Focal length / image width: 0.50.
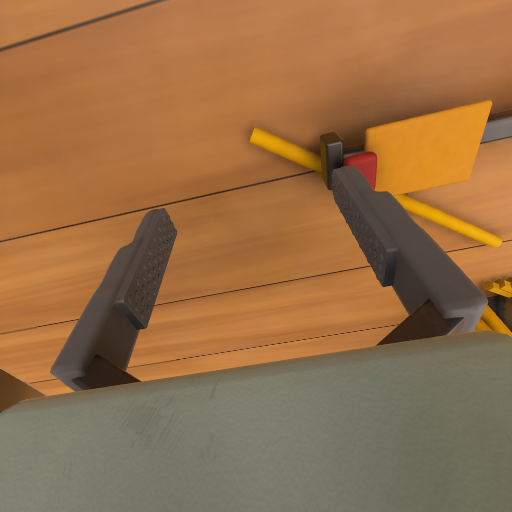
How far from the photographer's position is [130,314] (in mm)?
90

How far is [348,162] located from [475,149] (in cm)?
7.0

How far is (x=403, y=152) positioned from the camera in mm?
142

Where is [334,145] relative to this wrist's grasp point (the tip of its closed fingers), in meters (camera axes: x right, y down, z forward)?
(0.047, -0.035, 0.017)

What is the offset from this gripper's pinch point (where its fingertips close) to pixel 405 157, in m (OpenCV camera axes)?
(0.083, -0.027, 0.012)

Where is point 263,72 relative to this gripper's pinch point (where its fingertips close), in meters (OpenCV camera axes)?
(0.007, -0.073, 0.013)

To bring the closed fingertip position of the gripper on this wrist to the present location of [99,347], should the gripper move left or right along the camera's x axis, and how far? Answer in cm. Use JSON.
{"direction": "left", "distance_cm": 4.1}

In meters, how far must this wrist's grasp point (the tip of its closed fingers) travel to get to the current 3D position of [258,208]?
0.067

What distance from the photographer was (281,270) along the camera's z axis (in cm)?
24.0

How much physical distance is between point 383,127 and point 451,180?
0.056 meters

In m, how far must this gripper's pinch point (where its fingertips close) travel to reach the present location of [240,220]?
0.073

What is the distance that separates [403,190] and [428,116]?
3.9 centimetres

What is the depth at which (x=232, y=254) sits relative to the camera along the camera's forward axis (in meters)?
0.226

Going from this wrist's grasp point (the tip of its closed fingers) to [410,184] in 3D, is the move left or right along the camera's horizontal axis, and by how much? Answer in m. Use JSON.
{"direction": "right", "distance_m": 0.092}

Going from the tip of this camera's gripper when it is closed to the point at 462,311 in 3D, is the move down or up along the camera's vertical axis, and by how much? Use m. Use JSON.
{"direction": "down", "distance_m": 0.038}

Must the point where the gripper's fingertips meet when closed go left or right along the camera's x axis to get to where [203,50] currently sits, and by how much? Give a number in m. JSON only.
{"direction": "left", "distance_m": 0.024}

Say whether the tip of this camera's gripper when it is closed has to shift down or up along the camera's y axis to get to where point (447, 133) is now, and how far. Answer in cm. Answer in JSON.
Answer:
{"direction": "up", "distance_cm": 3.6}

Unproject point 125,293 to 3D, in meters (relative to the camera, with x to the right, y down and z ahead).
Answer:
(-0.043, 0.012, 0.088)

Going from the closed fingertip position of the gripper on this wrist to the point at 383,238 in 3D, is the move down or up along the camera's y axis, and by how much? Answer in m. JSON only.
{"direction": "down", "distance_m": 0.021}

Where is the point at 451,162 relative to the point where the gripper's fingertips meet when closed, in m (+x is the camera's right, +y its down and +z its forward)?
(0.110, -0.025, 0.015)
